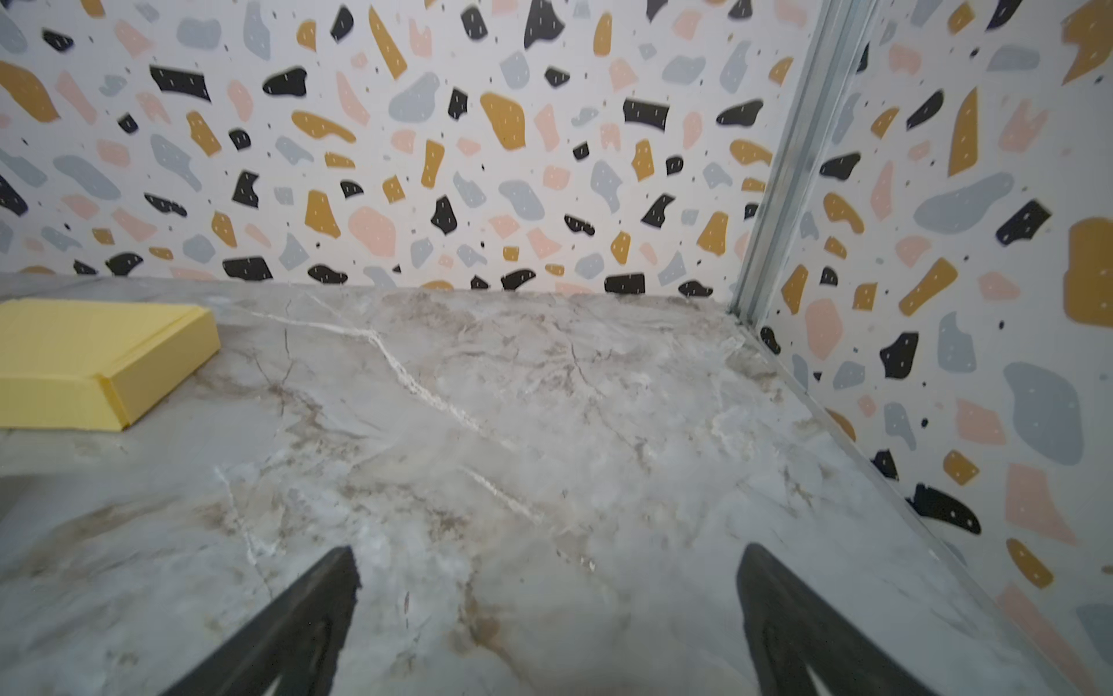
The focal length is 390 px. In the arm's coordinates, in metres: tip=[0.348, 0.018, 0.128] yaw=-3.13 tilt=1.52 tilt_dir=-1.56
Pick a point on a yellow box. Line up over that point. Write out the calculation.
Yellow box: at (90, 358)
Going straight down, the gripper lands: below the image
Offset right in the image ≈ -0.313 m
Offset up in the image ≈ 0.177 m
Image right, in the arm's axes = (cos(yaw), sin(yaw)) = (cos(-3.13), sin(-3.13)) = (-1.000, -0.012)
Image up, in the arm's axes = (-sin(yaw), cos(yaw)) = (0.012, -1.000)
Move = offset right × image right + offset up × image up = -0.313 × (-1.000, -0.012) + 0.177 × (0.012, -1.000) = (0.315, -0.173) m
New position = tip + move = (0.348, 0.018) + (0.315, -0.173) = (0.663, -0.155) m
Distance to move = √(0.315² + (-0.173)²) = 0.359 m
Lined up to begin with (within 0.02 m)? 0.359 ≥ 0.02, so no
